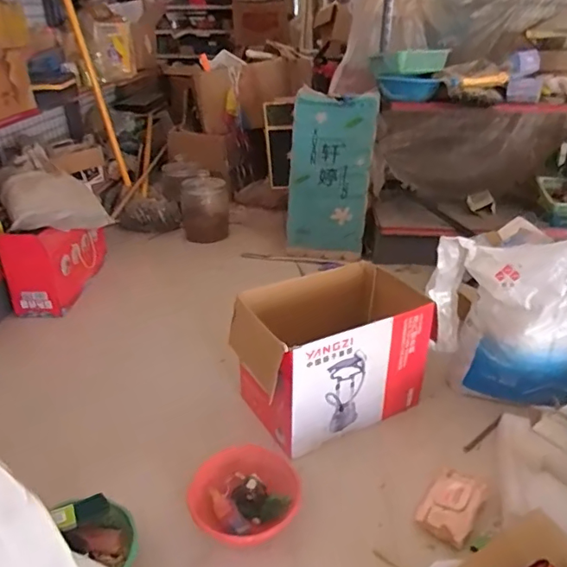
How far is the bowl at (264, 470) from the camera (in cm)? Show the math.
Endpoints: (187, 493), (301, 493)
Real size ~ 24.9 cm
Size in the image = 301 - 187 = 114 px
Focal length ~ 500 px
Distance = focal length * real size / size in the image = 500 * 24.9 / 114 = 109.2 cm
